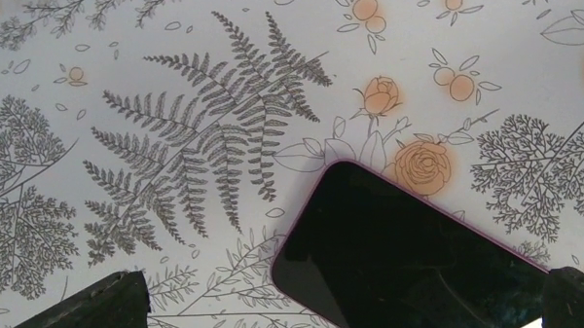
**Question:** What is the forward (approach-axis) distance from the jaw tips to the dark phone at (383, 264)?
**Answer:** 3.2 inches

**Question:** Which side of the fingers is the dark phone at (383, 264) on, and how far over?
**Answer:** 0.8 inches to the right

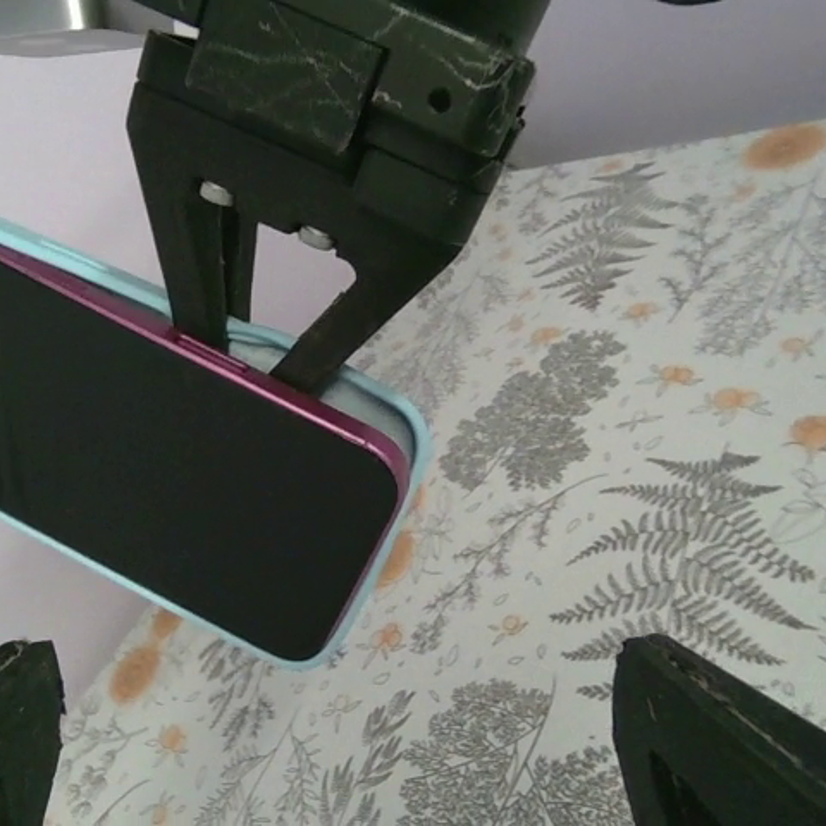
**Question:** What is the forward (approach-axis) distance from the jaw tips to the light-blue case at (360, 396)?
**Answer:** 3.3 inches

**Question:** Which side of the fingers is the dark phone at (24, 382) on, and how far over?
**Answer:** 2.9 inches to the left

